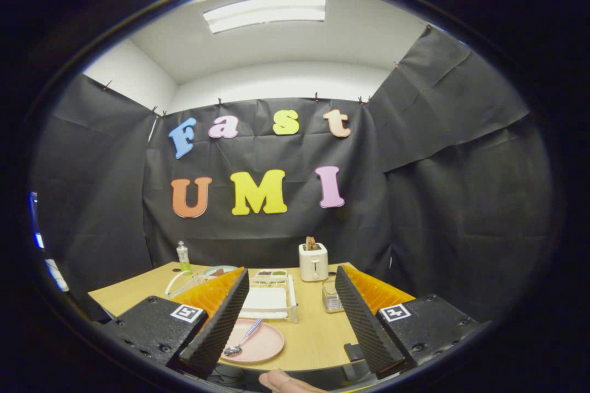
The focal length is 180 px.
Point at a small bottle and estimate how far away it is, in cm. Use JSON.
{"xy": [183, 254], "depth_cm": 72.6}
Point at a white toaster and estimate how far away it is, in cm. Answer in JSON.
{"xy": [312, 258], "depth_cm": 71.5}
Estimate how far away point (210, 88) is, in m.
1.356
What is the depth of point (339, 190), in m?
1.137
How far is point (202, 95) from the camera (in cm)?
133.7
